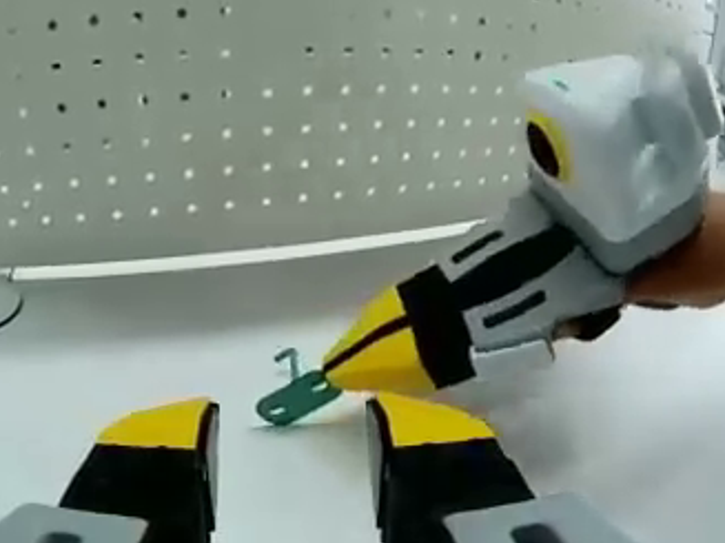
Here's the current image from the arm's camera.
Query: From the point at x=52, y=435, how far is the green hook at x=295, y=395? I need it in cm. Answer in JSON.
Result: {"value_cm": 13.0}
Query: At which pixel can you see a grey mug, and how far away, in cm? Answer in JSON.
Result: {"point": null, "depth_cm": null}
Query: What distance separates the point at x=679, y=291 from the camera? I need it in cm. Answer in JSON.
Result: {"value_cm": 17.2}
